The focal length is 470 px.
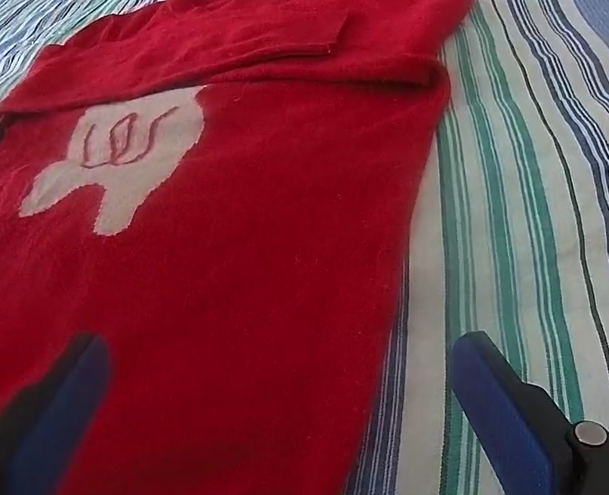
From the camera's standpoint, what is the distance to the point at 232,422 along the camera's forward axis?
0.486 ft

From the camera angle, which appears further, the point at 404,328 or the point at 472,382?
the point at 404,328

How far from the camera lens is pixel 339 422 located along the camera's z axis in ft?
0.471

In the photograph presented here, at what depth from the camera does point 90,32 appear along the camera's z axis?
0.419 m

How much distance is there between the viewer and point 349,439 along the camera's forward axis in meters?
0.140

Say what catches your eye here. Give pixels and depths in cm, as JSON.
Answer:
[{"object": "red sweater", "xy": [210, 219], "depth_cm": 20.9}]

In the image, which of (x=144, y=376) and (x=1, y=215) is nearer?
(x=144, y=376)

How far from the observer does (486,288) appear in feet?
0.555

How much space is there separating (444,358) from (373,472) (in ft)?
0.152

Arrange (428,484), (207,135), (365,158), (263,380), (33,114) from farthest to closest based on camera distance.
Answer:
(33,114) → (207,135) → (365,158) → (263,380) → (428,484)

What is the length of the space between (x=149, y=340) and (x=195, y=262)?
0.040m

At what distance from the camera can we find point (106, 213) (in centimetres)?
22.9

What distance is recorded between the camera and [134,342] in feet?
0.570

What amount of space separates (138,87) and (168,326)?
209 millimetres

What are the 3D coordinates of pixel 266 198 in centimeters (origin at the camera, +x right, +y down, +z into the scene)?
(-1.7, -2.2, 21.1)

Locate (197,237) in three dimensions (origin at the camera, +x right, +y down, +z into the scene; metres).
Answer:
(-0.047, -0.004, 0.204)

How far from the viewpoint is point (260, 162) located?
8.97 inches

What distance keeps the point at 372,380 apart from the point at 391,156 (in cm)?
11.0
